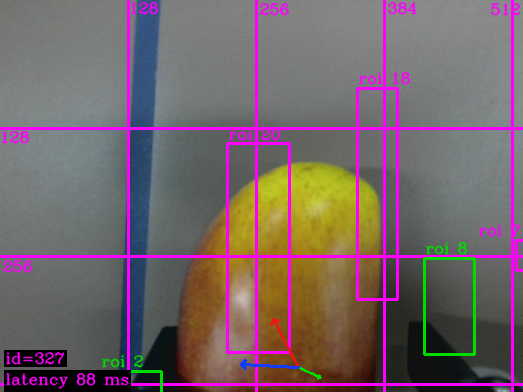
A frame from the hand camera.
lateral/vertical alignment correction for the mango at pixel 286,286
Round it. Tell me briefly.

1 cm to the left and 4 cm up.

